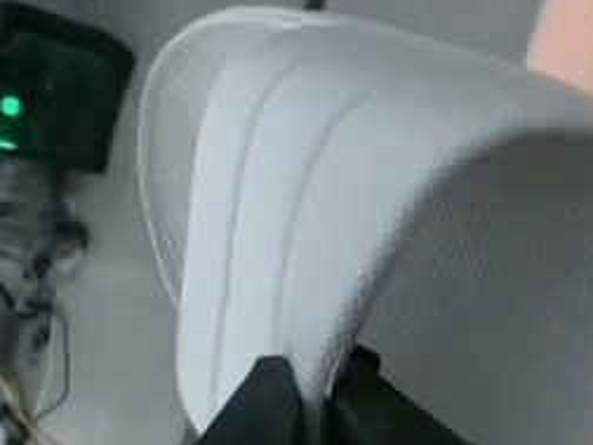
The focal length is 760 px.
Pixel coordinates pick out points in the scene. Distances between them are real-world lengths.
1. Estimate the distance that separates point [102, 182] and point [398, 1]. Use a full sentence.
The estimated distance from point [398, 1] to point [102, 182] is 138.8 centimetres.
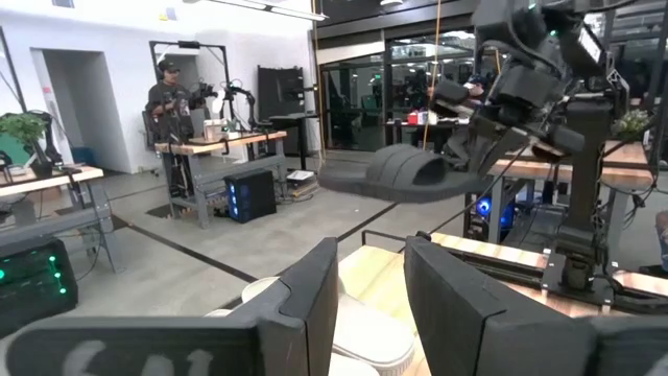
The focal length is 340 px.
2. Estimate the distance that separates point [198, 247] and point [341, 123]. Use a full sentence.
The estimated distance from point [341, 123] to point [198, 247] is 355.0 centimetres.
